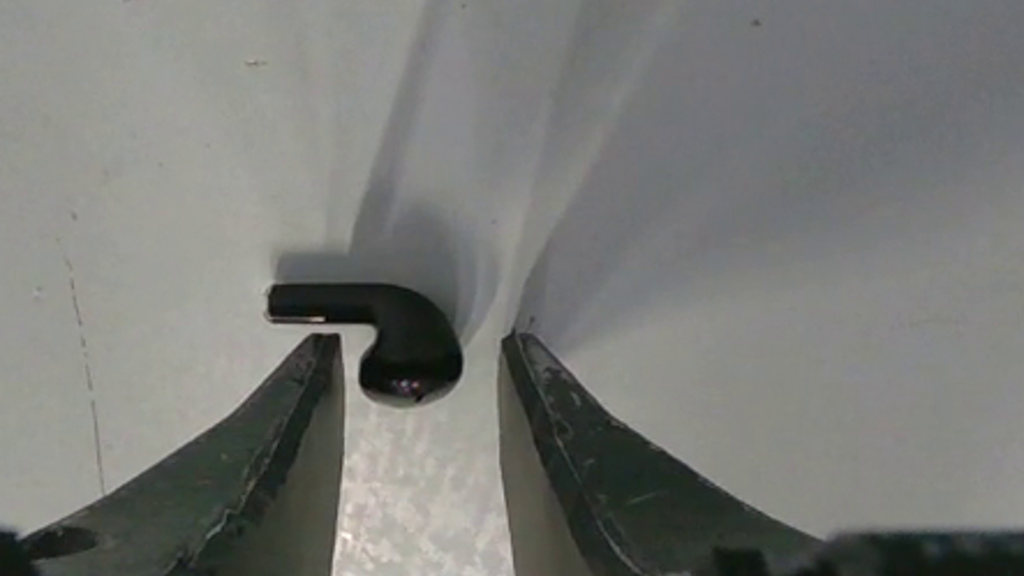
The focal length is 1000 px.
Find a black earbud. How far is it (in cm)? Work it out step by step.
Pixel: (389, 338)
Opposite edges: (316, 282), (449, 387)
Apparent span = √((449 − 316)² + (387 − 282)²) = 169 px
Actual span ≈ 2.5 cm
Distance = focal length × actual span ÷ apparent span = 1000 × 2.5 ÷ 169 = 14.8 cm
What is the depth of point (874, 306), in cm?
13.3
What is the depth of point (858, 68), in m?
0.119
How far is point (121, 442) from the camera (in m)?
0.178
